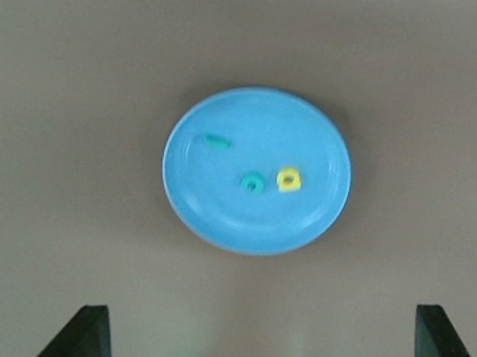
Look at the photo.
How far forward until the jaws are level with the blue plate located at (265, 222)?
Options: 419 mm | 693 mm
419 mm
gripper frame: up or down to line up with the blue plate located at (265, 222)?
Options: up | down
down
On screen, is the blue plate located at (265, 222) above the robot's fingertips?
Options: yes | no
yes
